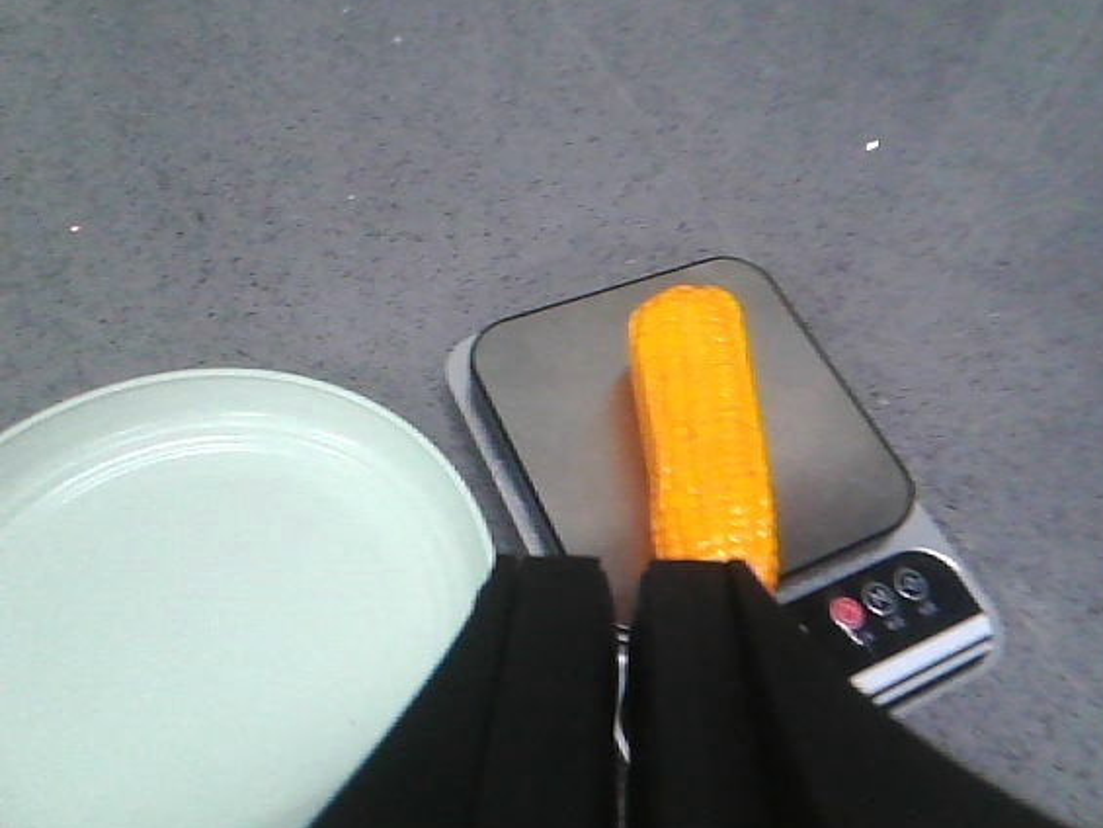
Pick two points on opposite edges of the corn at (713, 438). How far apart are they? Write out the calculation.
Real span ≈ 4.1 cm
Edge pixels: (644, 447), (762, 432)
Span in the image = √((762 - 644)² + (447 - 432)²) = 119 px
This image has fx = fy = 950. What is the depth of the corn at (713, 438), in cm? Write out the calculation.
Depth = focal length × real span / span in the image = 950 × 4.1 / 119 = 32.7 cm
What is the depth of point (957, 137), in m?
0.54
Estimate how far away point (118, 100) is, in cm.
47.2
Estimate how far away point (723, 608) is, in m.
0.10
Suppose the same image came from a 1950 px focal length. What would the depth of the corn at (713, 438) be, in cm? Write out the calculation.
Depth = focal length × real span / span in the image = 1950 × 4.1 / 119 = 67.2 cm
